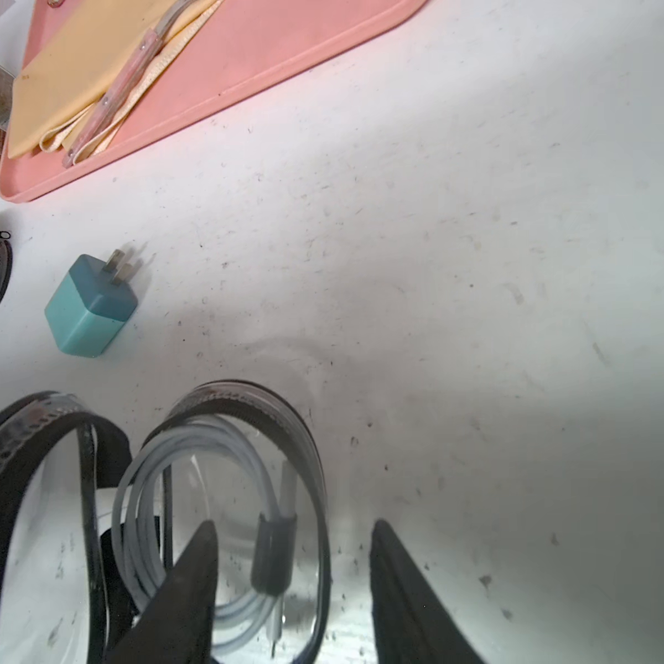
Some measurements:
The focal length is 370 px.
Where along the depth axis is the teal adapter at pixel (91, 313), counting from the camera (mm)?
213 mm
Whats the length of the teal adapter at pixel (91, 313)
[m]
0.068 m
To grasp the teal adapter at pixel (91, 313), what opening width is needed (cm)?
4.4 cm
